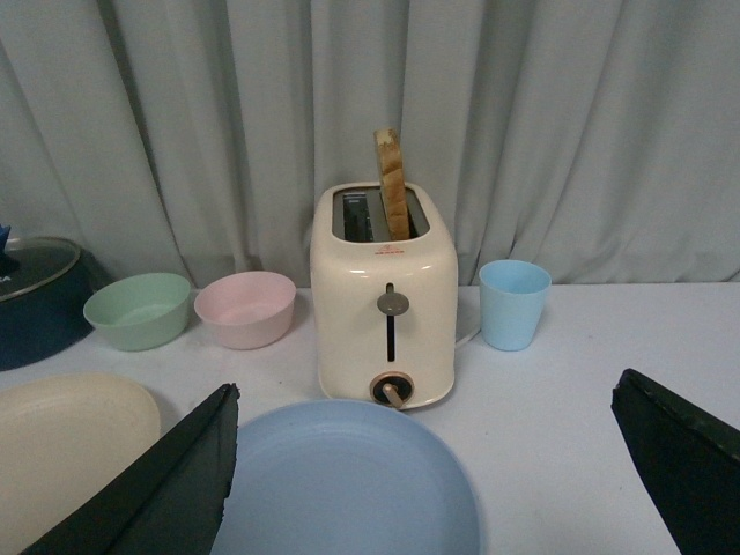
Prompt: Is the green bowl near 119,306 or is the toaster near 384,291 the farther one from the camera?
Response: Seen from the camera, of the green bowl near 119,306 and the toaster near 384,291 the further one is the green bowl.

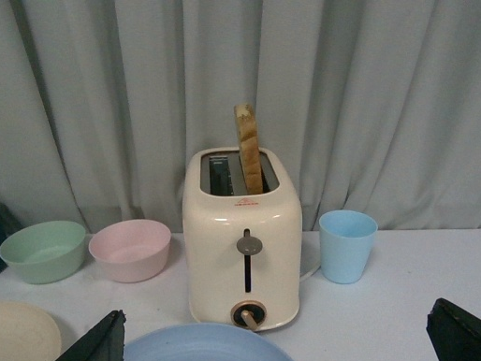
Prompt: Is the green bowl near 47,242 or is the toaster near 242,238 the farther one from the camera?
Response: Seen from the camera, of the green bowl near 47,242 and the toaster near 242,238 the further one is the green bowl.

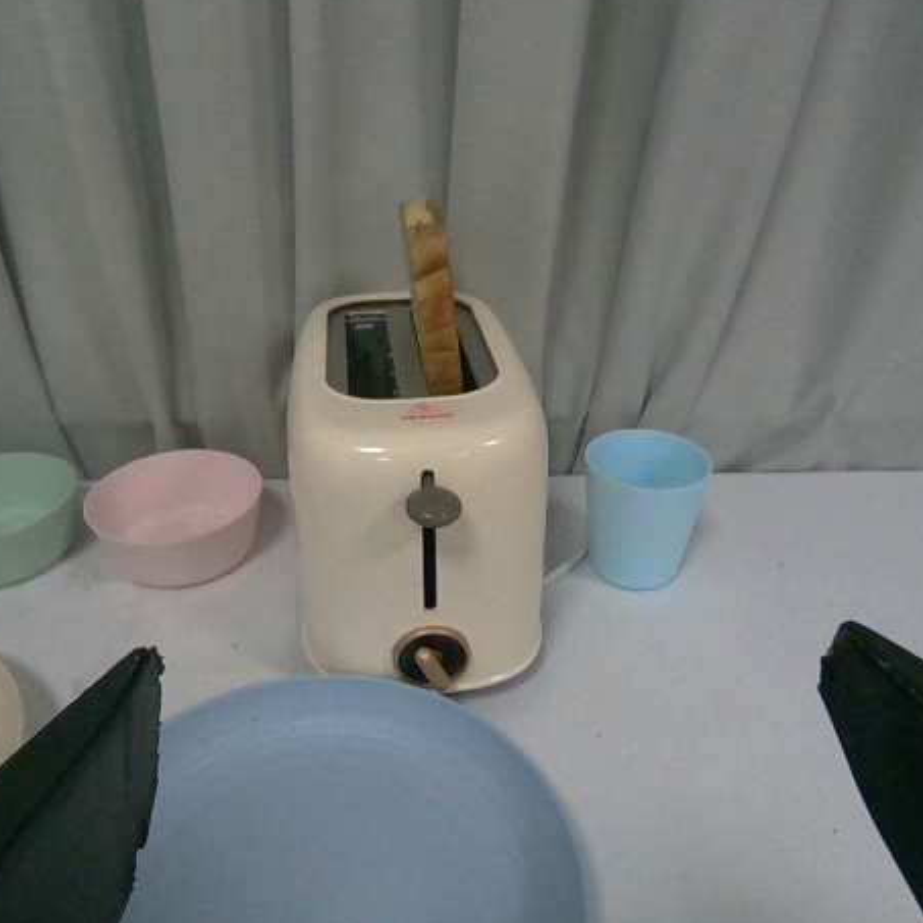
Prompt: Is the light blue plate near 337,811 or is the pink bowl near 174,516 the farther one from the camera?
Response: Seen from the camera, of the light blue plate near 337,811 and the pink bowl near 174,516 the further one is the pink bowl.

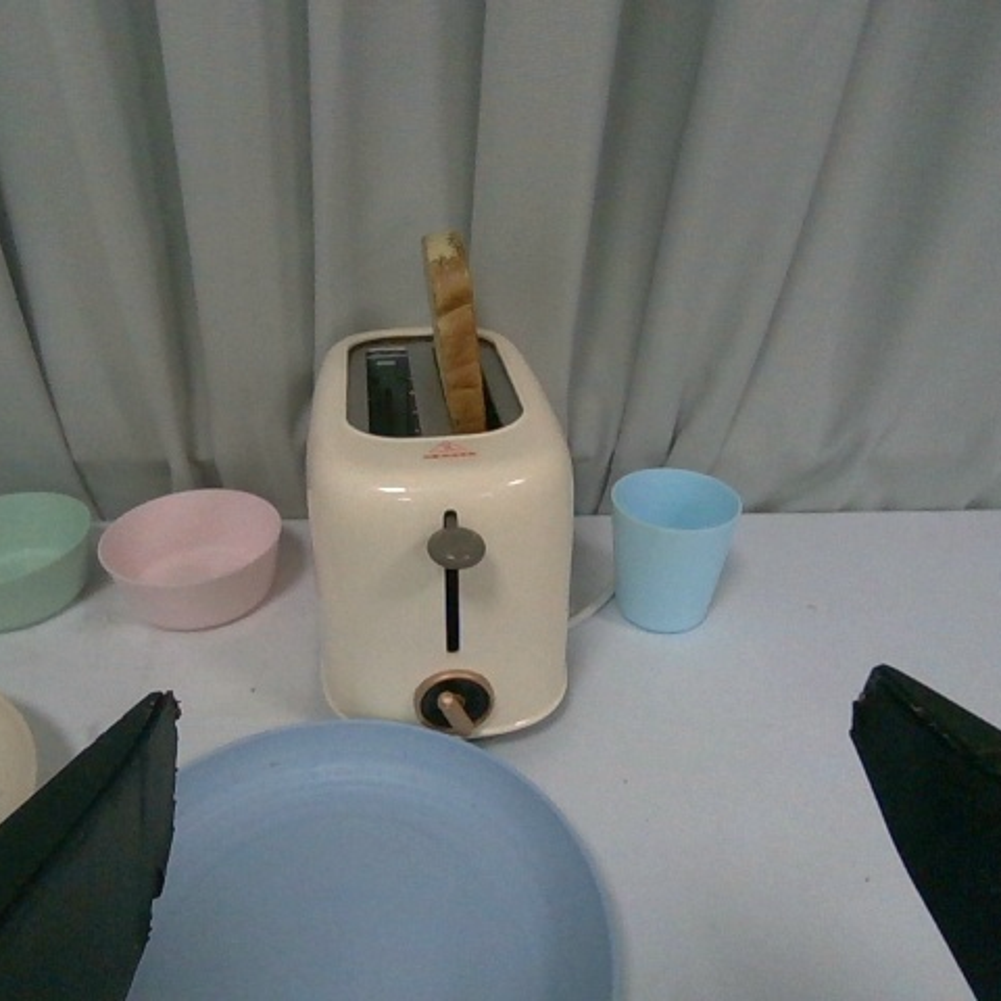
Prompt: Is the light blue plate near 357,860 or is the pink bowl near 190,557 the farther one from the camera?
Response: Seen from the camera, of the light blue plate near 357,860 and the pink bowl near 190,557 the further one is the pink bowl.

